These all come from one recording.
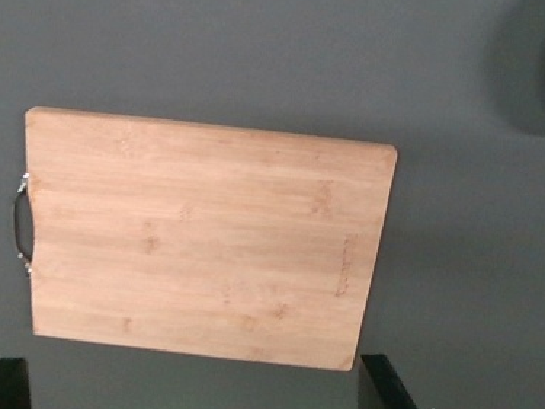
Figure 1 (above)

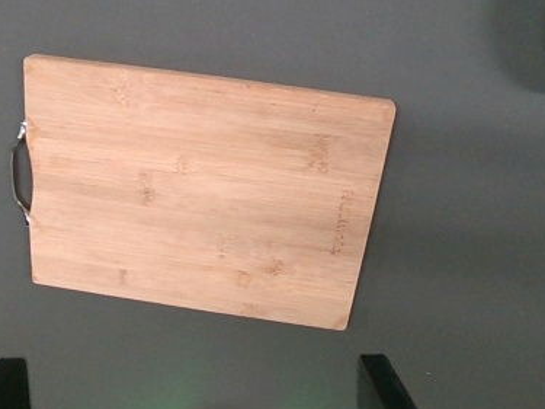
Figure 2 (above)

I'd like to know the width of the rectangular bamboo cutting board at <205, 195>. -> Roughly 32.8 cm.
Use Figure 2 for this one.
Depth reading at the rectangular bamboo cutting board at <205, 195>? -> 53.1 cm, roughly.
